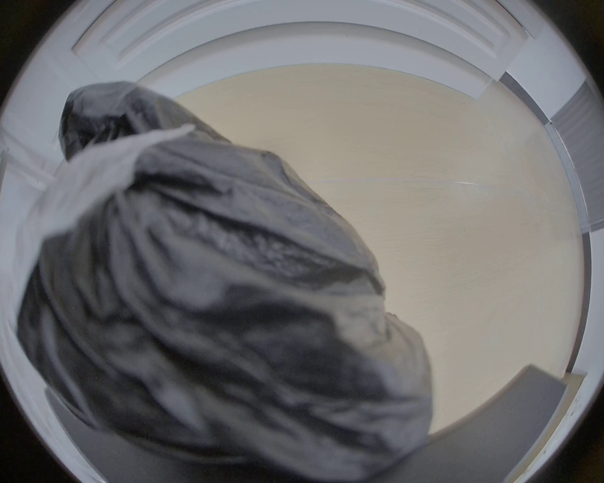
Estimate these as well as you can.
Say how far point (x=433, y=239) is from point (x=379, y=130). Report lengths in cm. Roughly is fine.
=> 15 cm
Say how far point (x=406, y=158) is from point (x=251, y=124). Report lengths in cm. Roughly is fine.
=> 20 cm
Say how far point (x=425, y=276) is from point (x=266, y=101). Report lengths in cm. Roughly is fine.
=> 30 cm
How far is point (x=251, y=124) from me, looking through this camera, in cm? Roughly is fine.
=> 18 cm
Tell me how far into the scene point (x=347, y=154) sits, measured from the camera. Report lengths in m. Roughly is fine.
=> 0.16 m
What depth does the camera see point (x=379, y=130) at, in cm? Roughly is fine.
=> 17 cm
